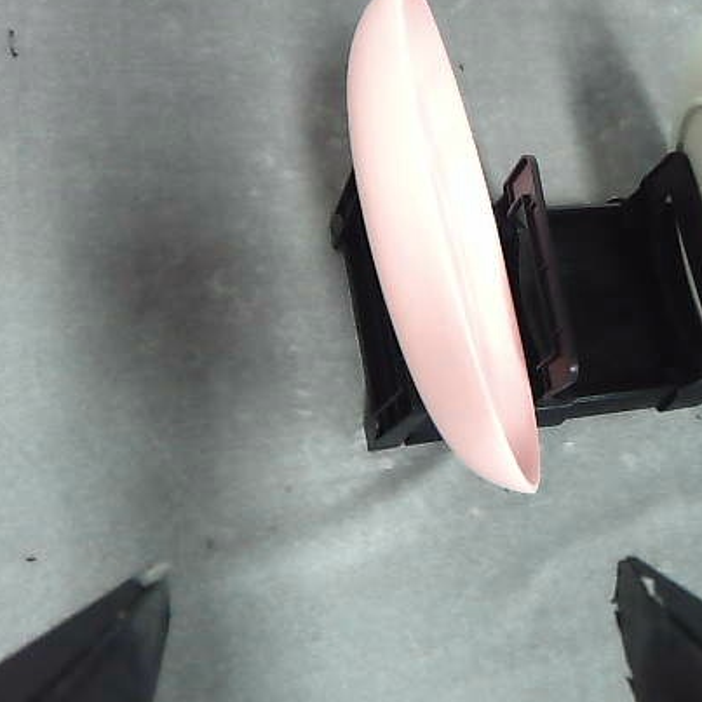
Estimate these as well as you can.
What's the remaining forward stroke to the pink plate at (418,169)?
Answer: 0.133 meters
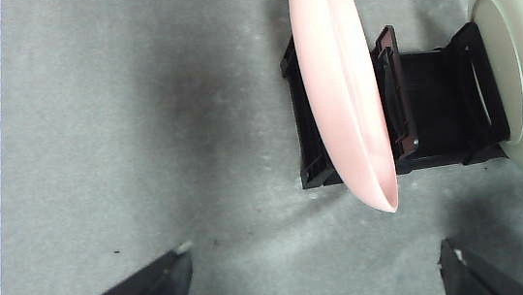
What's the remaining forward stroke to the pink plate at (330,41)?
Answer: 0.132 meters
